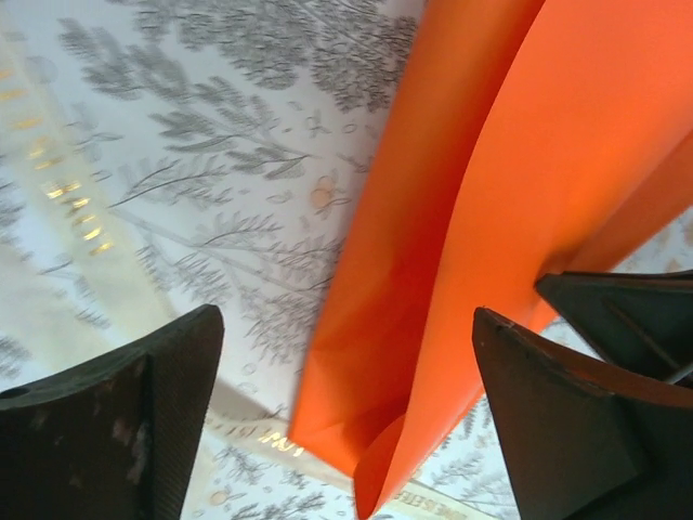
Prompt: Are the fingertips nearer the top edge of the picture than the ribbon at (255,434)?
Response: Yes

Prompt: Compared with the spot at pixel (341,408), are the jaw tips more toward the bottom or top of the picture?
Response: Top

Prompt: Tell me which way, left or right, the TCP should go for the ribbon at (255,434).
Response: Left

